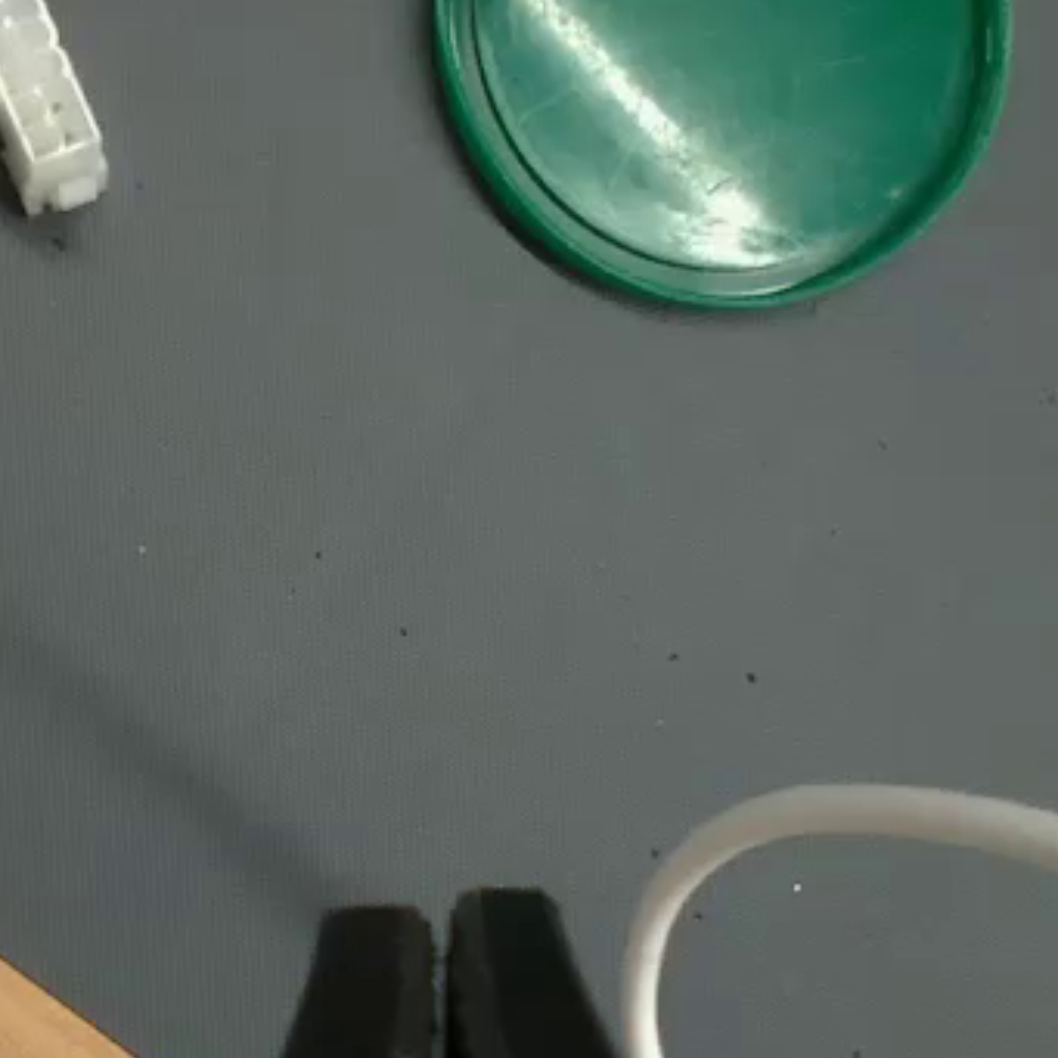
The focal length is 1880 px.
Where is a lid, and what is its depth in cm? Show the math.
Location: (727, 20)
Edges: (439, 43), (1006, 43)
Span in pixels = 1006 - 439 = 567 px
Actual span ≈ 8.4 cm
Depth = focal length × actual span / span in pixels = 1880 × 8.4 / 567 = 27.9 cm
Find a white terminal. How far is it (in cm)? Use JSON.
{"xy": [10, 44], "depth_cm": 23.9}
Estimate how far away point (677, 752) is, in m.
0.266
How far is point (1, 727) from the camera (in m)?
0.253
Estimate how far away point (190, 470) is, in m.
0.259
